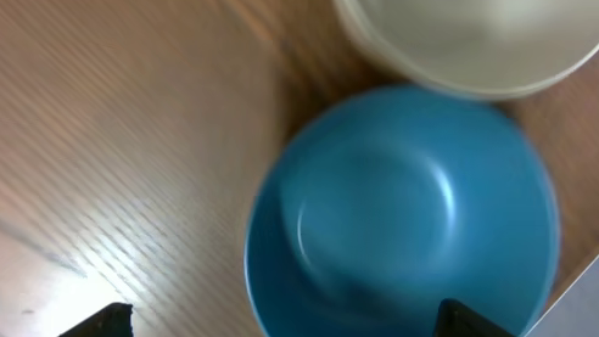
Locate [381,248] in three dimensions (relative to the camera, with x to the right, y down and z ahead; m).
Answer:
(0.054, 0.054, 0.266)

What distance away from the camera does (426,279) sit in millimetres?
269

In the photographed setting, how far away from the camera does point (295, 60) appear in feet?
0.81

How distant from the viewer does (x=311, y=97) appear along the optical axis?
0.822 feet

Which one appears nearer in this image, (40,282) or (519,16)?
(40,282)

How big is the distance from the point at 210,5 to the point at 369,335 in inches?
8.96

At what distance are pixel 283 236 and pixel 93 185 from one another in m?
0.12

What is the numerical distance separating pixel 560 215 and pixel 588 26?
0.435 ft

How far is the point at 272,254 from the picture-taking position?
232mm

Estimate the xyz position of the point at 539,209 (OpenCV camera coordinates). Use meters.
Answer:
(0.127, 0.022, 0.215)

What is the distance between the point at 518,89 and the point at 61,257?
0.893 ft

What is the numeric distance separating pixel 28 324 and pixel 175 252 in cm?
10.1

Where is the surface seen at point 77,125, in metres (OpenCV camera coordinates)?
(-0.132, -0.025, 0.227)

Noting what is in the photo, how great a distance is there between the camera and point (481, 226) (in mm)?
251

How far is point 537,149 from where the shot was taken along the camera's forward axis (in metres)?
0.28

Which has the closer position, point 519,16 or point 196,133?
point 196,133

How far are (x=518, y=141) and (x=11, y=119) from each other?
27.8 cm

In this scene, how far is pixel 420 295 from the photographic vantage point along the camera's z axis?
0.878 ft

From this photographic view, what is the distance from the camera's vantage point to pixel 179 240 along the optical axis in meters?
0.24

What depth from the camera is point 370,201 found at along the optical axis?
0.26 m

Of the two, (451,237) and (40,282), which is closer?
(40,282)
